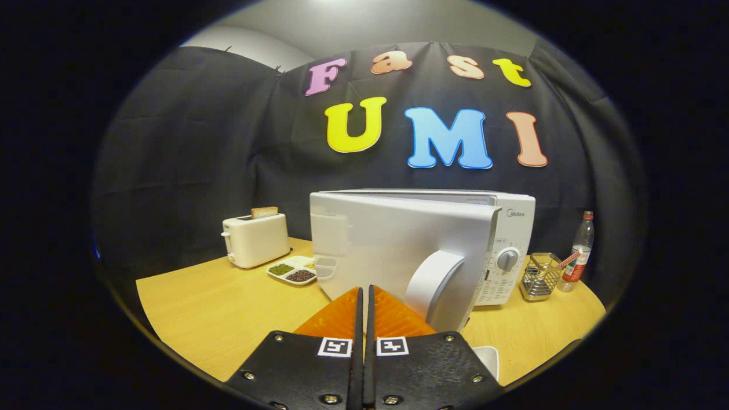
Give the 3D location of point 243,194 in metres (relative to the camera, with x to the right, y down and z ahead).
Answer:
(-0.677, -0.073, 0.912)

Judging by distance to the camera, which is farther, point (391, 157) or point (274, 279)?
point (391, 157)

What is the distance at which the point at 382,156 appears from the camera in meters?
0.777

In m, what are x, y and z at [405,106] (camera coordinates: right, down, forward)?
(0.177, -0.505, 0.728)

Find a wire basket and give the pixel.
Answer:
(539, 277)

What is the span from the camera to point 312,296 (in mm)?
363

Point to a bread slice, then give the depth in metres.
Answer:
(264, 212), 0.558 metres

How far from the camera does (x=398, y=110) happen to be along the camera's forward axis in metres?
0.740

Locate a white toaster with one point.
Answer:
(255, 240)

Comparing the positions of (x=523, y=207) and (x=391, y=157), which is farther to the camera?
(x=391, y=157)

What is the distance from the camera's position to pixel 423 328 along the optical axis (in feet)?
0.259

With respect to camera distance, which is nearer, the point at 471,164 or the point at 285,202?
the point at 471,164

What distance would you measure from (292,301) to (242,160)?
928 millimetres

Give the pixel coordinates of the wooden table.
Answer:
[212, 310]

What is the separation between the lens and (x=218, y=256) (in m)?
0.764

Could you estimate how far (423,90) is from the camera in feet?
2.272

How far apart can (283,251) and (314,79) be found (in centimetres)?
111.1

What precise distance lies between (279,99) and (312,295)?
1232 millimetres

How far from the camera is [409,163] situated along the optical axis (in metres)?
0.737

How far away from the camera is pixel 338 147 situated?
2.762 ft

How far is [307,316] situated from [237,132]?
1088 mm

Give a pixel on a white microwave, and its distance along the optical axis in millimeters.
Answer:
(508, 229), 234 millimeters

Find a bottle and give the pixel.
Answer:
(585, 233)
